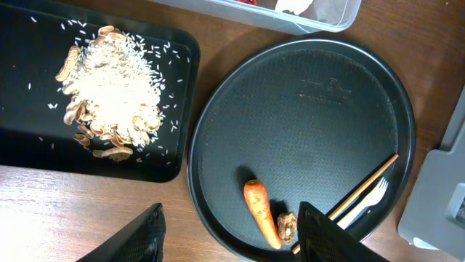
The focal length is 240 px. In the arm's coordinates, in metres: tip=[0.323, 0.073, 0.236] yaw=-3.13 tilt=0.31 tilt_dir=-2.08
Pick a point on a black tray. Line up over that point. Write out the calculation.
Black tray: at (306, 121)
Spot straight below the gripper: (205, 124)
Error right in the picture ~ 0.151 m
Error up in the picture ~ 0.000 m
Picture right, in the arm's axes = (cos(yaw), sin(yaw)) = (cos(-3.13), sin(-3.13)) = (-1.000, -0.012)
Picture up, in the arm's axes = (-sin(yaw), cos(yaw)) = (0.012, -1.000)
Move = error right * picture right + error up * picture up = 0.151 * (-1.000, -0.012) + 0.000 * (0.012, -1.000) = (-0.151, -0.002) m
Target = tip + move = (0.323, 0.073) + (-0.151, -0.002) = (0.172, 0.071) m
Length of the move = sqrt((-0.151)**2 + (-0.002)**2) = 0.151 m
Lined up before the move (within 0.02 m)? 0.151 >= 0.02, so no
